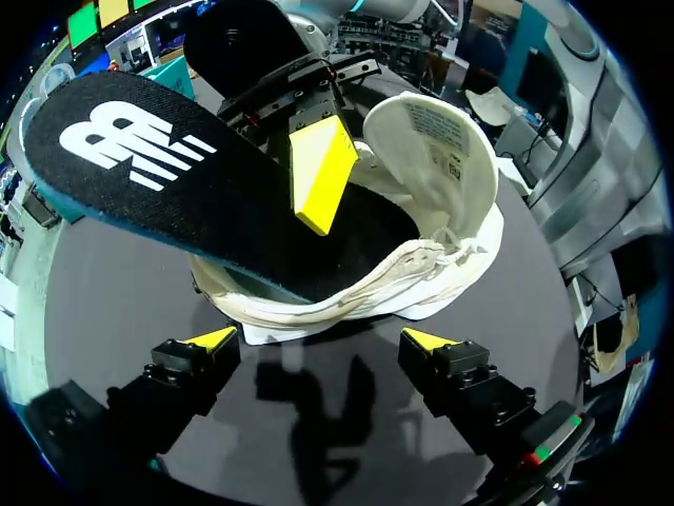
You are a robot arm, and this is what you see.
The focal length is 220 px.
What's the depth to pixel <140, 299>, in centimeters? 18.4 centimeters
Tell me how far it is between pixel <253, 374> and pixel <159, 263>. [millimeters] 168 millimeters
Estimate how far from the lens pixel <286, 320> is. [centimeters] 11.7 centimeters
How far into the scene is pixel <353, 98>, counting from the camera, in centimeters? 39.0 centimeters
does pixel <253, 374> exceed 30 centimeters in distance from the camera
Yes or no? no
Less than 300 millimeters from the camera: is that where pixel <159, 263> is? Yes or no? yes
